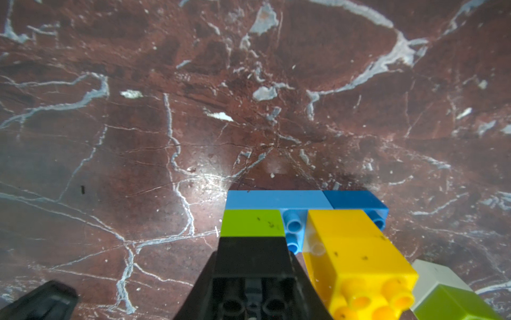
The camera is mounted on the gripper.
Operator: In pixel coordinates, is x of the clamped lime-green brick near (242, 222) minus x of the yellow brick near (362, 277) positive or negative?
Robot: negative
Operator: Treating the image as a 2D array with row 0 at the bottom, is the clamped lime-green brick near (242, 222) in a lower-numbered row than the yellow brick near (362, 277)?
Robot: no
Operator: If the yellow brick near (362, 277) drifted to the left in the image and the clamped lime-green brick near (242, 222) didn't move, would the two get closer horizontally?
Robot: yes
